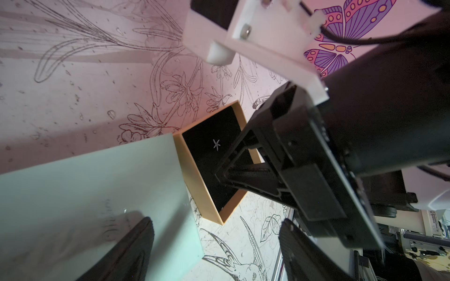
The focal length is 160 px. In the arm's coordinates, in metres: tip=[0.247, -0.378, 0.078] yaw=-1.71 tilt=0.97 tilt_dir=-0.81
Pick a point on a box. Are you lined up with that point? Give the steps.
Box: pixel (204, 141)
Where the gripper would land if lowered straight down: (189, 217)
Offset right in the image ≈ 0.022 m
Offset up in the image ≈ 0.061 m
Image right, in the arm's axes = (cos(yaw), sin(yaw)) = (cos(-1.71), sin(-1.71)) = (-0.139, -0.990)
Image up, in the arm's axes = (-sin(yaw), cos(yaw)) = (0.990, -0.139)
Move = offset right * image right + offset up * image up = 0.022 * (-0.139, -0.990) + 0.061 * (0.990, -0.139) = (0.057, -0.030) m
New position = tip + move = (0.247, -0.378) + (0.057, -0.030) = (0.304, -0.408) m
Length of the move = sqrt(0.057^2 + (-0.030)^2) = 0.064 m
Lined up (within 0.02 m)? 0.064 >= 0.02, so no
